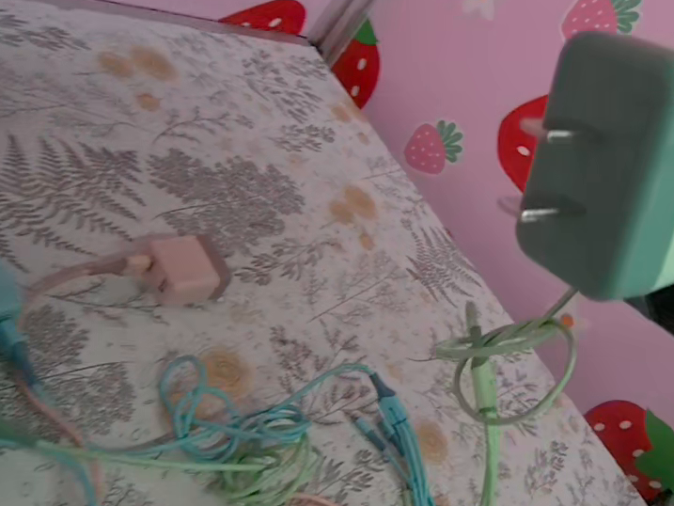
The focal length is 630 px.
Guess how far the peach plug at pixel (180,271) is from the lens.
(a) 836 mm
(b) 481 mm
b
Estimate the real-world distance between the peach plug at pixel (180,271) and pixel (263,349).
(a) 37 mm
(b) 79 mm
b
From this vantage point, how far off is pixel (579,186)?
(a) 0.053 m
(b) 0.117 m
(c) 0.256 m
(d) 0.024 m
b
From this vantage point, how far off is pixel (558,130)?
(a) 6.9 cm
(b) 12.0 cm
b
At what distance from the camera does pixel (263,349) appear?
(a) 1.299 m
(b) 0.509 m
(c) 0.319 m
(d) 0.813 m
b
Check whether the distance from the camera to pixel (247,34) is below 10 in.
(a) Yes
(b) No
b
